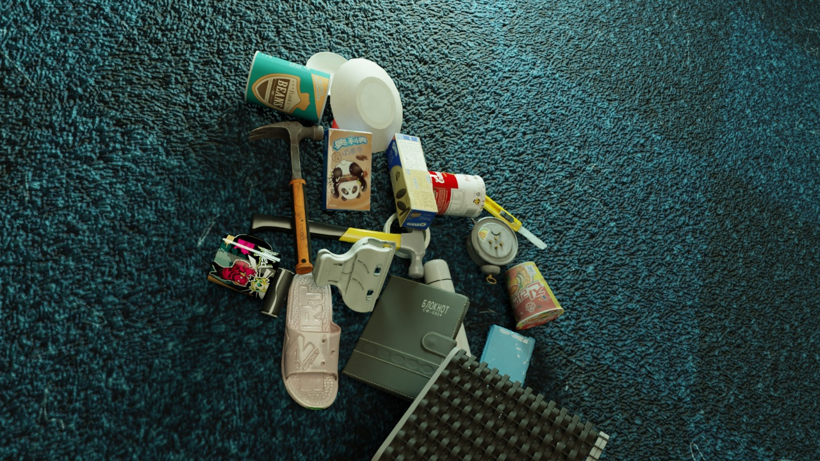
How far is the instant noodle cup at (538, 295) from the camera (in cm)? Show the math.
Opposite edges: (522, 262), (541, 324)
True span across the line of sight: about 12.8 cm
Span in the image = sqrt((541 - 522)^2 + (324 - 262)^2) = 65 px
Focal length: about 590 px
Distance from the camera = focal length * true span / span in the image = 590 * 12.8 / 65 = 116.2 cm
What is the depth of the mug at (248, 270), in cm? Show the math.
Opposite edges: (216, 251), (275, 273)
True span across the line of sight: about 10.6 cm
Span in the image = sqrt((275 - 216)^2 + (273 - 251)^2) = 63 px
Distance from the camera = focal length * true span / span in the image = 590 * 10.6 / 63 = 99.3 cm
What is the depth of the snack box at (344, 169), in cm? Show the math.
Opposite edges: (348, 130), (346, 210)
True span across the line of sight: about 15.1 cm
Span in the image = sqrt((348 - 346)^2 + (210 - 130)^2) = 80 px
Distance from the camera = focal length * true span / span in the image = 590 * 15.1 / 80 = 111.4 cm
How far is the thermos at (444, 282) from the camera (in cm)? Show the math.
Opposite edges: (440, 259), (468, 356)
True span across the line of sight: about 18.8 cm
Span in the image = sqrt((468 - 440)^2 + (356 - 259)^2) = 101 px
Distance from the camera = focal length * true span / span in the image = 590 * 18.8 / 101 = 109.8 cm
